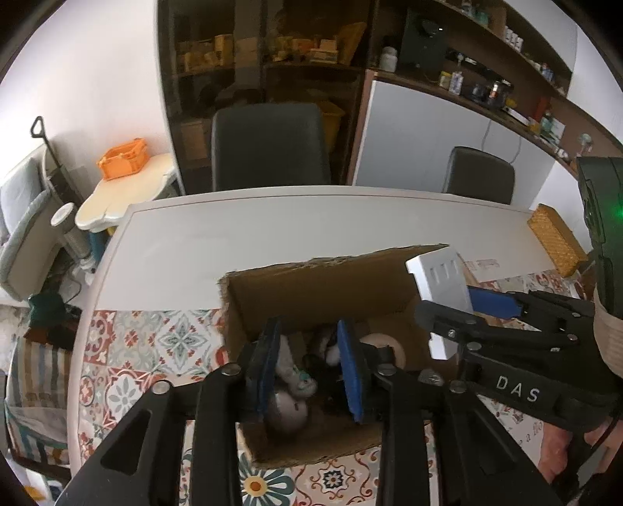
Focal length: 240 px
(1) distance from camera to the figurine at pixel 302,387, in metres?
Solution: 0.234 m
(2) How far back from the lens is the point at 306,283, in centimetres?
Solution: 21.4 cm
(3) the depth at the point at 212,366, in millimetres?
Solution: 276 mm
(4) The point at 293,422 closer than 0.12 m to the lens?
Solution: no
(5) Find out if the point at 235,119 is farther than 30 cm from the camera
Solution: yes
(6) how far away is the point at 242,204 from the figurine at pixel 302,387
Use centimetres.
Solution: 38.0 cm
